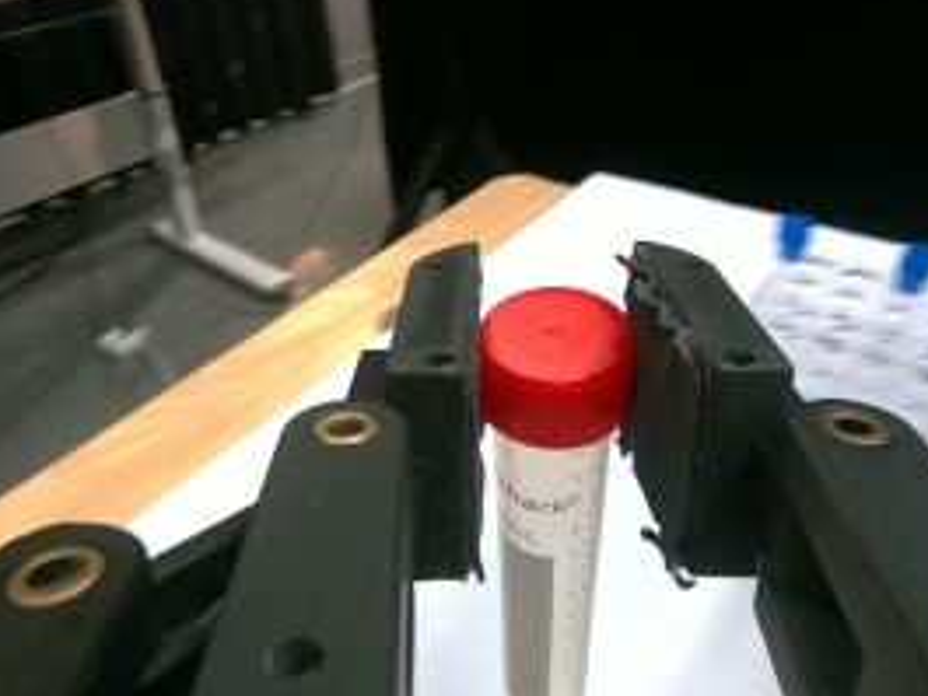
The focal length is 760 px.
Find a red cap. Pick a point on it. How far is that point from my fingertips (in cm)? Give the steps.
Where the fingertips would meet: pixel (553, 328), depth ≈ 11.2 cm
Red cap: pixel (558, 344), depth ≈ 8.8 cm
Forward = object depth − fingertip depth = 8.8 − 11.2 = -2.4 cm
Right of the fingertips ≈ -0.2 cm
Down from the fingertips ≈ 0.0 cm
Distance = √(forward² + right² + down²) = √((-2.4)² + (-0.2)² + 0.0²) = 2.4 cm
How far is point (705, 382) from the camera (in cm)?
7.3
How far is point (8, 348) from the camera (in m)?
1.551
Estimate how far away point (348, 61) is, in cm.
277.5
